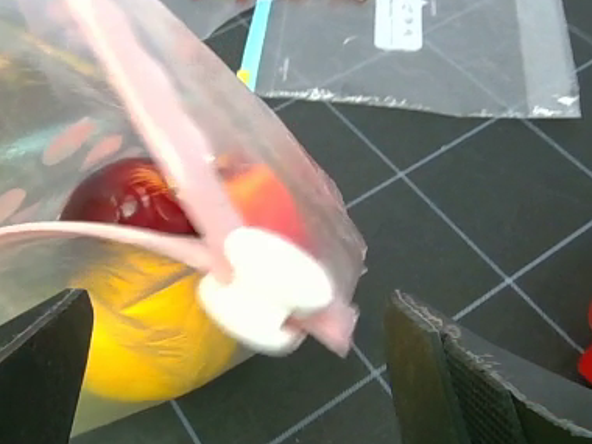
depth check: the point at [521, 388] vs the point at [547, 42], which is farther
The point at [547, 42]
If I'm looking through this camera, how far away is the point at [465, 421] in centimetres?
9.8 centimeters
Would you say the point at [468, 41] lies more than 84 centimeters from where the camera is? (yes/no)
No
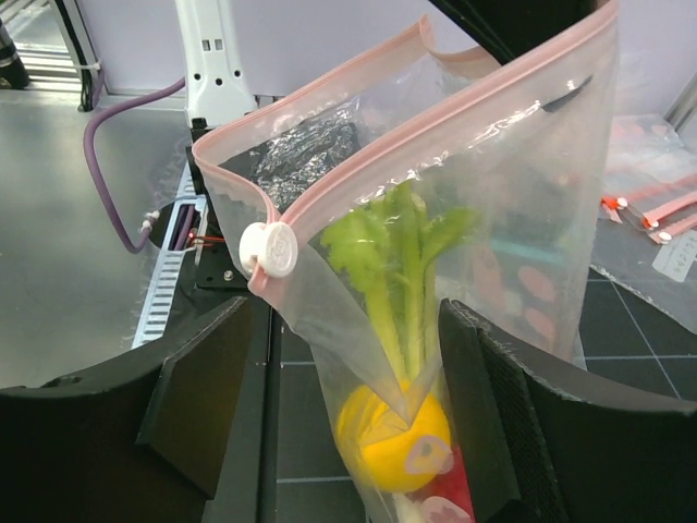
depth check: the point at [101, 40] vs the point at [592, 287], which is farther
The point at [101, 40]
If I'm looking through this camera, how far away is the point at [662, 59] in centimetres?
70.5 centimeters
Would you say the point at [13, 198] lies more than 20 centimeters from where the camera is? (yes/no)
Yes
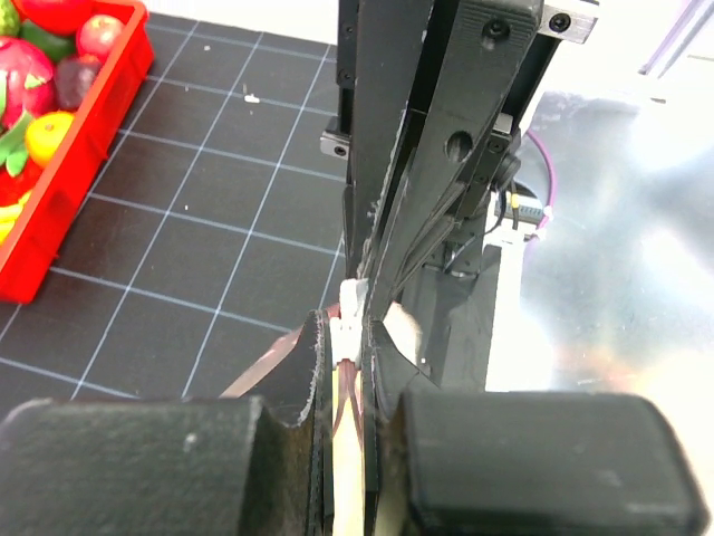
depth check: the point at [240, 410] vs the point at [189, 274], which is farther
The point at [189, 274]
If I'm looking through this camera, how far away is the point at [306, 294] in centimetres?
49.2 centimeters
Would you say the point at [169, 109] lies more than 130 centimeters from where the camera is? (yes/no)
No
